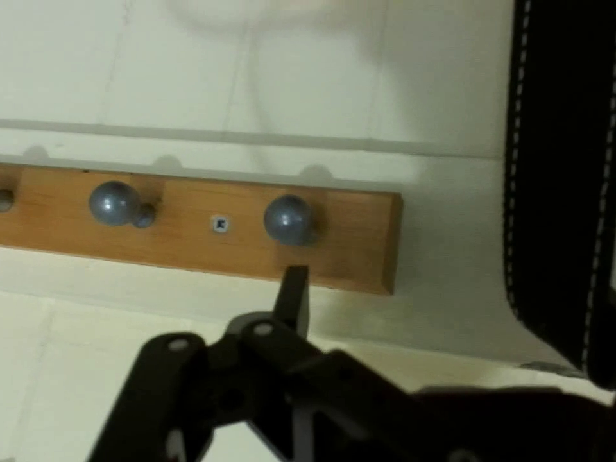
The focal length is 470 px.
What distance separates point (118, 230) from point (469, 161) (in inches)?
6.72

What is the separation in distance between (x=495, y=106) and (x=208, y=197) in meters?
0.151

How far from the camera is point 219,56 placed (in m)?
0.287

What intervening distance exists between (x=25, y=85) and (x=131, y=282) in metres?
0.168

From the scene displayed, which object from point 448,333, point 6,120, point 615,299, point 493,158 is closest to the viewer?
point 615,299

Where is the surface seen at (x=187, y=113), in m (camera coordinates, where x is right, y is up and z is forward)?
(-0.071, 0.069, 0.286)

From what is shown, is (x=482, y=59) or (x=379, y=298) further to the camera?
(x=482, y=59)

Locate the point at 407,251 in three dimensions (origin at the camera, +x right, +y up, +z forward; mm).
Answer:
(45, -9, 211)

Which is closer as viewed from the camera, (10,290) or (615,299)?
(615,299)

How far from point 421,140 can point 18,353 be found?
246 mm

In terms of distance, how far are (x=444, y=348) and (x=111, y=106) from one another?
0.243m

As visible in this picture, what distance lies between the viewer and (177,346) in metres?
0.107

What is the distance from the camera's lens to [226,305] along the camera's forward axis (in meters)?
0.234

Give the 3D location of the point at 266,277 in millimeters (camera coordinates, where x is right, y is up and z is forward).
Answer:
(-18, -21, 213)

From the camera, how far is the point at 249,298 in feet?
0.757

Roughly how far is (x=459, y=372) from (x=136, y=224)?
16.2cm

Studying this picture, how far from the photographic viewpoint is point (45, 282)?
269 mm

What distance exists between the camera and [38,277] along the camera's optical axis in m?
0.271

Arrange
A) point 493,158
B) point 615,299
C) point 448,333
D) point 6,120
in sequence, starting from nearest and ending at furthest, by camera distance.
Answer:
point 615,299 < point 448,333 < point 493,158 < point 6,120

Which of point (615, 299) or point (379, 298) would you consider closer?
point (615, 299)

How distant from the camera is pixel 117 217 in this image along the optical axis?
0.679 ft

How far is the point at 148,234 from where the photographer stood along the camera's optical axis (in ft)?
0.760

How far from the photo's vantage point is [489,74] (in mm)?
240
